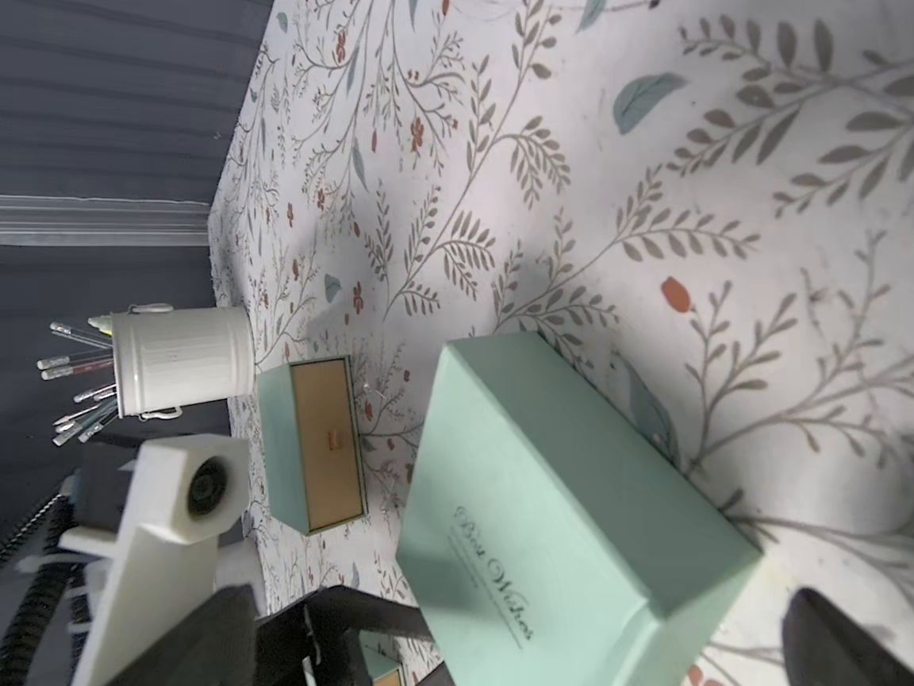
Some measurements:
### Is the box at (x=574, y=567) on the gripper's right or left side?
right

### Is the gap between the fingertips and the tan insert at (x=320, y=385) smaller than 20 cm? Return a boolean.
False

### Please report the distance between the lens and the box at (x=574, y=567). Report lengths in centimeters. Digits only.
11.9

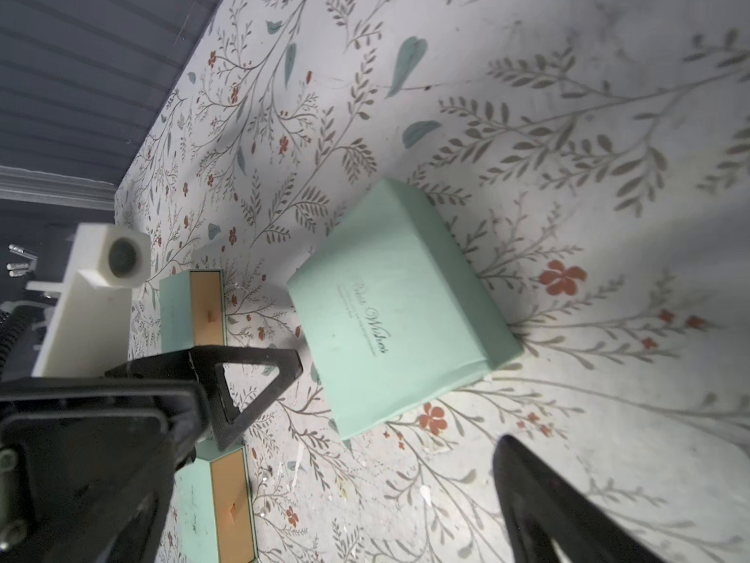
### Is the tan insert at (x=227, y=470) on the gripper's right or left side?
left

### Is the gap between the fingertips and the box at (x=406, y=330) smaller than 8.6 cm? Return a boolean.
True

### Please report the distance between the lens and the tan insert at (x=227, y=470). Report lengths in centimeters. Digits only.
29.6

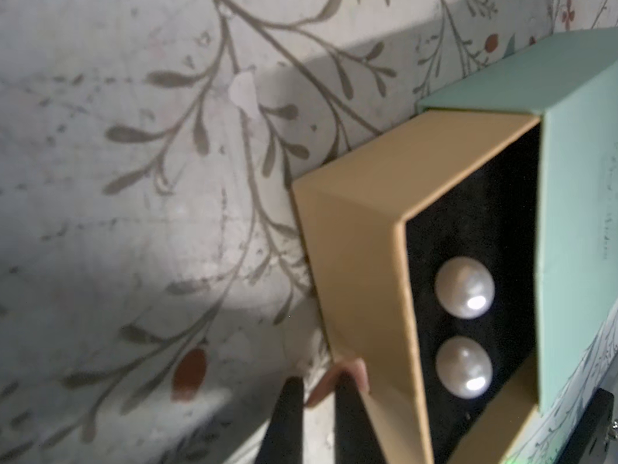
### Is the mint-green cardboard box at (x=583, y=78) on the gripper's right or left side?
right

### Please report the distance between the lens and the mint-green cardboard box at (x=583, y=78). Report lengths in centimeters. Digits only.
9.9

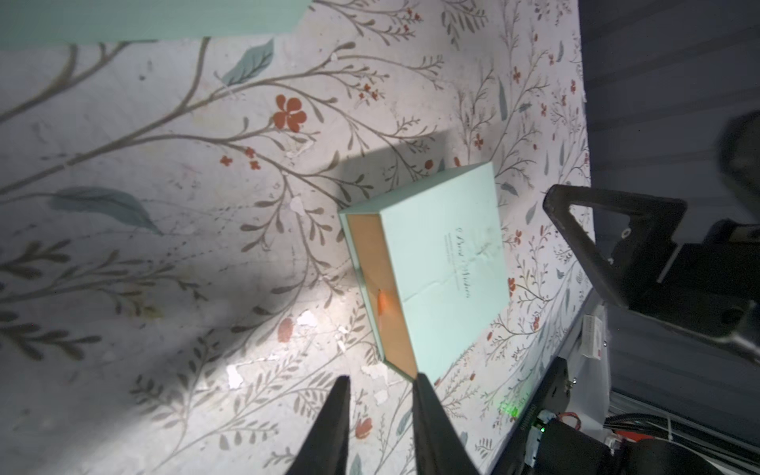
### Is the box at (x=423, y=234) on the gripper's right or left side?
right

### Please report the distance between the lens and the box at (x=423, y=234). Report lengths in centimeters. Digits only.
12.7

